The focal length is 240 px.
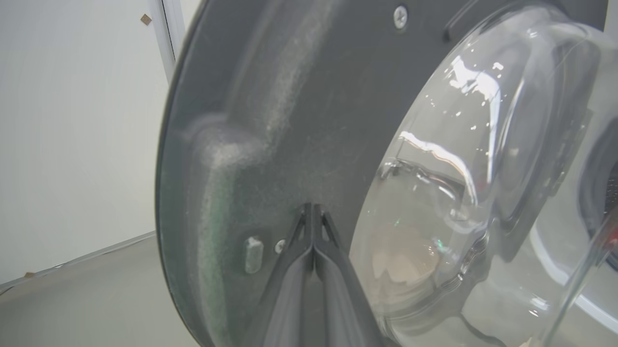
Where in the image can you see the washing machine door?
(270, 120)

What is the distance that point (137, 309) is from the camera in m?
0.55

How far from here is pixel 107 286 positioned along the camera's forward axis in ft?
1.89

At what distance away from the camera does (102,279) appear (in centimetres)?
58.7
